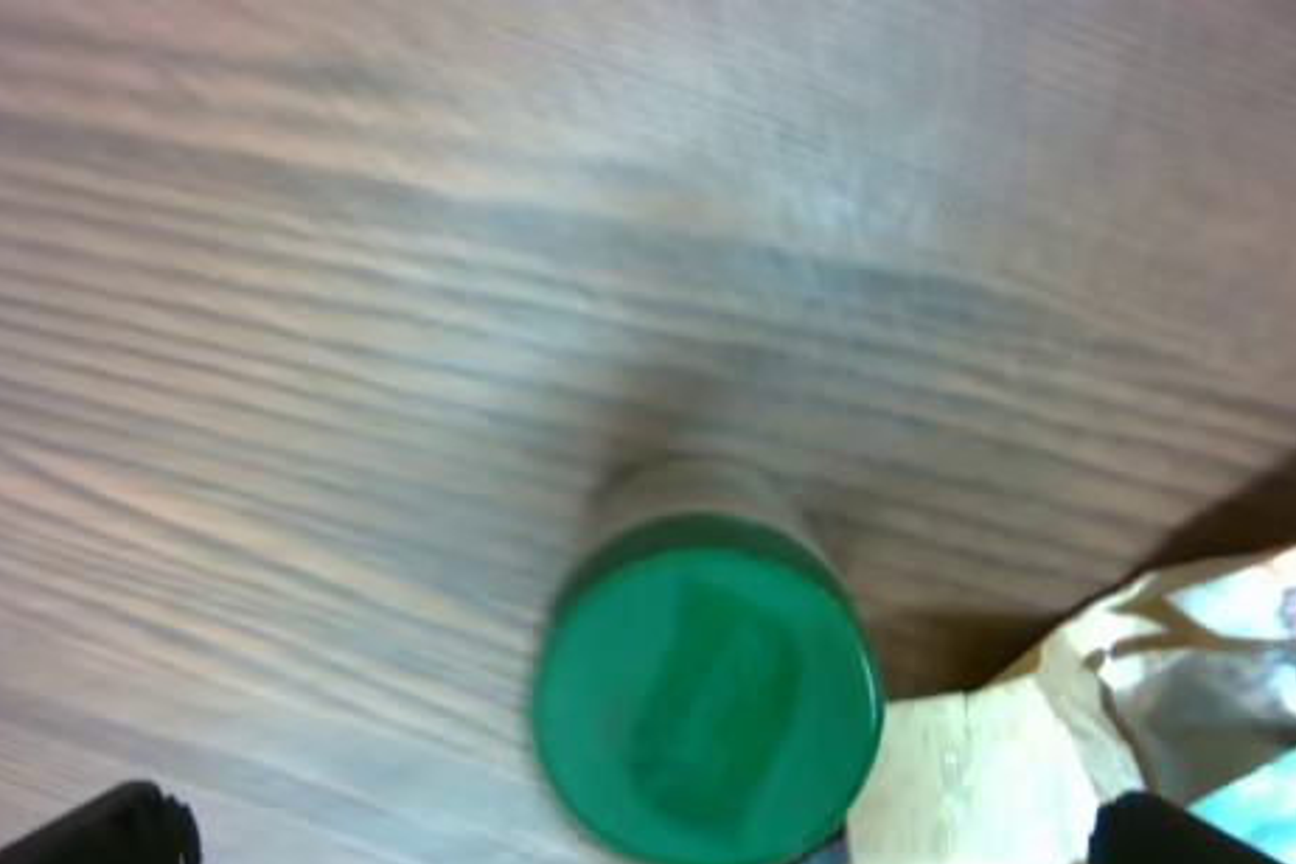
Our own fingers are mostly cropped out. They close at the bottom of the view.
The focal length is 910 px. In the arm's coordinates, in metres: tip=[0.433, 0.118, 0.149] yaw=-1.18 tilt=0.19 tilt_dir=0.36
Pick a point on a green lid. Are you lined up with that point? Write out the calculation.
Green lid: at (702, 705)
Where the gripper would land: (658, 611)
Gap right in the picture ≈ 0.008 m
Gap up in the picture ≈ -0.017 m
Picture right, in the arm's axes = (cos(yaw), sin(yaw)) = (cos(-1.18), sin(-1.18)) = (0.381, -0.925)
Picture up, in the arm's axes = (-sin(yaw), cos(yaw)) = (0.925, 0.381)
Move = gap right · picture right + gap up · picture up = 0.008 · (0.381, -0.925) + (-0.017) · (0.925, 0.381) = (-0.013, -0.014) m
Target = tip + move = (0.433, 0.118) + (-0.013, -0.014) = (0.420, 0.104) m
Length of the move = √((-0.013)² + (-0.014)²) = 0.019 m
Lined up (within 0.02 m)? 0.019 < 0.02, so yes
